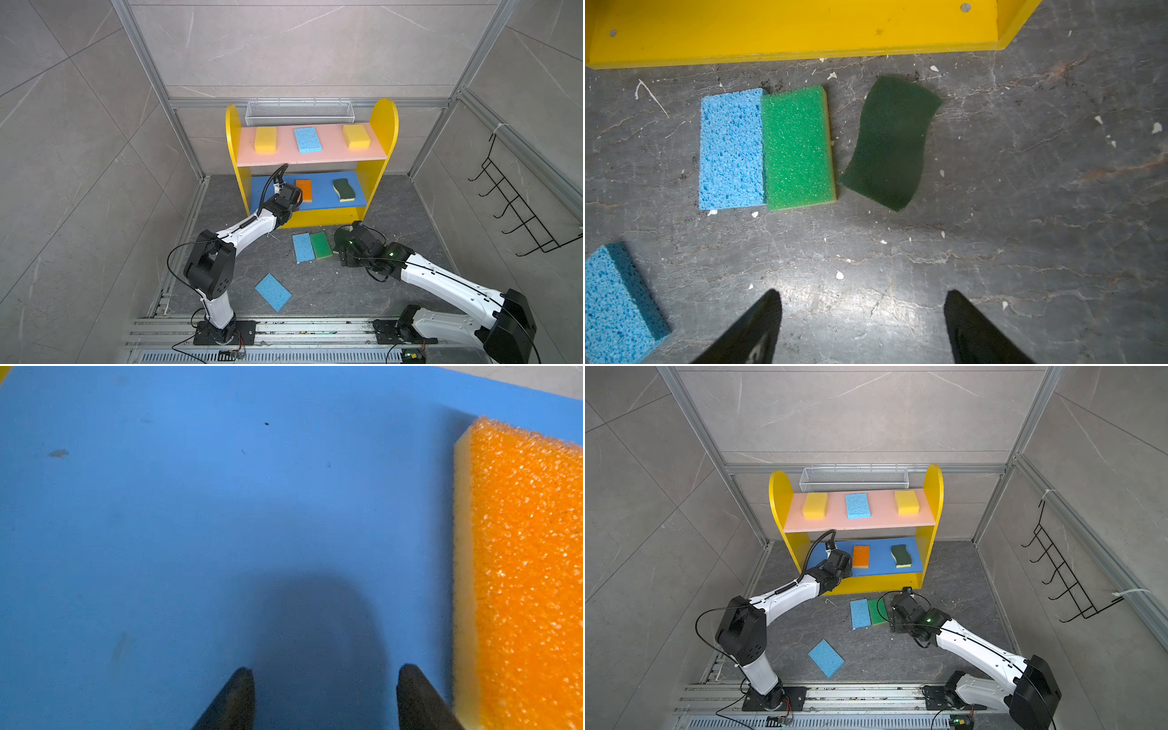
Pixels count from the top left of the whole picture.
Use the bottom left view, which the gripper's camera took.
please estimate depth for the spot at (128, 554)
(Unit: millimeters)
The camera is 116 millimeters from the spot at (128, 554).

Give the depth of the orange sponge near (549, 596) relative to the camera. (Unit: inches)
Looks like 3.9 inches.

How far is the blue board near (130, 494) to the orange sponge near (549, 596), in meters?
Straight line: 0.158 meters.

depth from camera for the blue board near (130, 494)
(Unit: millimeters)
The depth is 123 millimeters.

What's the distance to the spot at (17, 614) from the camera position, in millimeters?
That's 109 millimeters.

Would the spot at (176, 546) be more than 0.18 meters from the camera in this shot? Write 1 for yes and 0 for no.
0

